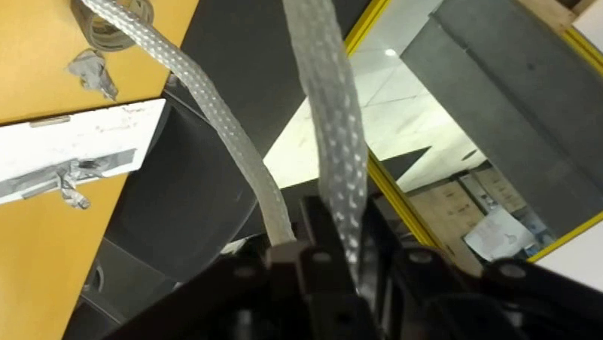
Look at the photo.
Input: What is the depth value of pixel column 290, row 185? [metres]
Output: 4.803 metres
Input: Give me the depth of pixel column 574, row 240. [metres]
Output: 2.608 metres
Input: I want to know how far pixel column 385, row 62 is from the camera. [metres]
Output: 3.862 metres
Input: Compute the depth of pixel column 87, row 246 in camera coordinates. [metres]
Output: 1.192 metres
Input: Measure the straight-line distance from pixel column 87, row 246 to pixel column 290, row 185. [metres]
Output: 3.630 metres
